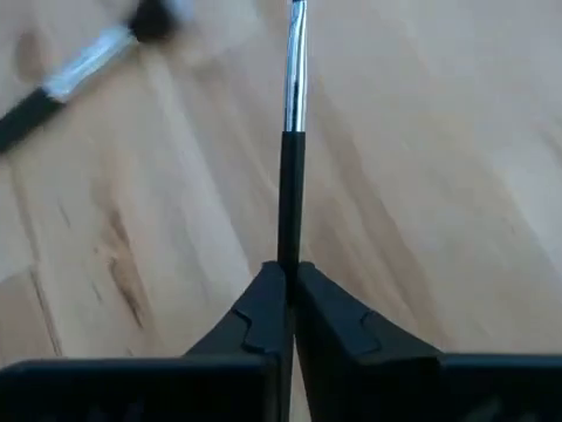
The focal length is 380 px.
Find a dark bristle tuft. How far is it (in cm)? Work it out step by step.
Location: (151, 24)
Edge pixels: (129, 21), (177, 21)
Span in pixels = 177 - 129 = 48 px
Actual span ≈ 2.0 cm
Depth = focal length · actual span / span in pixels = 380 · 2.0 / 48 = 15.8 cm
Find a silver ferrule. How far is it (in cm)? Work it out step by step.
Location: (63, 82)
Edge pixels: (50, 95), (128, 28)
Span in pixels = √((128 - 50)² + (95 - 28)²) = 103 px
Actual span ≈ 4.6 cm
Depth = focal length · actual span / span in pixels = 380 · 4.6 / 103 = 17.0 cm
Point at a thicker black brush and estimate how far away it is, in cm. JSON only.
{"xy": [34, 110], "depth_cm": 17.0}
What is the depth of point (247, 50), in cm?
15.1
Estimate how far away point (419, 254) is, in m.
0.123
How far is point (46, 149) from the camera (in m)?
0.175
